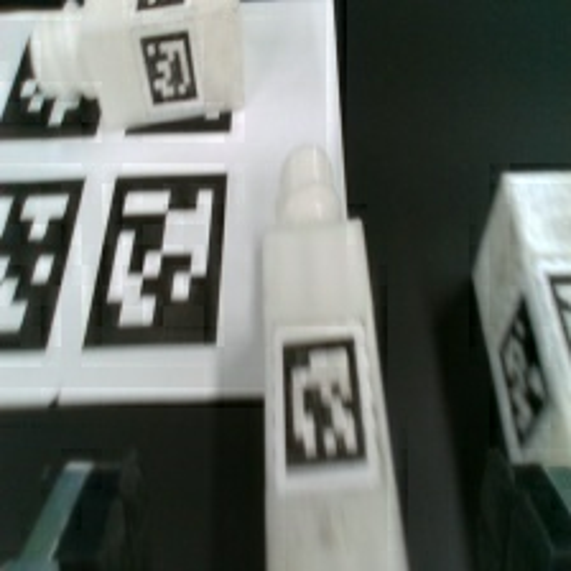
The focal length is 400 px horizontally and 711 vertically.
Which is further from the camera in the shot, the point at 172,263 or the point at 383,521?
the point at 172,263

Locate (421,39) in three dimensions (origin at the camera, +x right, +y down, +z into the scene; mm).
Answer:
(66, -68, 202)

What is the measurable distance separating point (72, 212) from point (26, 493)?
0.221ft

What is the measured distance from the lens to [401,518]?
120mm

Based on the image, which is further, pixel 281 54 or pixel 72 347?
pixel 281 54

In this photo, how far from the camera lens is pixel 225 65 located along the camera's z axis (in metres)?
0.175

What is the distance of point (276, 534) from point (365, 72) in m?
0.142

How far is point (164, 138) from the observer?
180mm

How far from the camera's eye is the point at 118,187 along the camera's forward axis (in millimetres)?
171

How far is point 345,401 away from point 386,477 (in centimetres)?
1.4

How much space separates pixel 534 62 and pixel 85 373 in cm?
21.0

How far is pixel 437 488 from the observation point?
123mm

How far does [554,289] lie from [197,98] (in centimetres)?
14.2

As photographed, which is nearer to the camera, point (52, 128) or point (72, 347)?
point (72, 347)

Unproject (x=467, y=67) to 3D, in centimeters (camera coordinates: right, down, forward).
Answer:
(8.5, -5.7, 19.3)

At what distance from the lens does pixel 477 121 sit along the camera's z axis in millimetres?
180

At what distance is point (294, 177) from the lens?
135mm

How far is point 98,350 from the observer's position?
0.143 meters

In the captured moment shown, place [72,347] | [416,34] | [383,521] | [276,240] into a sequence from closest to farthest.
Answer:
[383,521], [276,240], [72,347], [416,34]

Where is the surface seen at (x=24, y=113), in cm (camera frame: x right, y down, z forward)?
(-12.4, -4.4, 18.9)

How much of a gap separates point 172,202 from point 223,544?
84 mm

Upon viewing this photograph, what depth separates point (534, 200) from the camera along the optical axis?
0.124 meters

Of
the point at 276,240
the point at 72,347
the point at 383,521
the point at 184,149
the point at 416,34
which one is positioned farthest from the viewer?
the point at 416,34
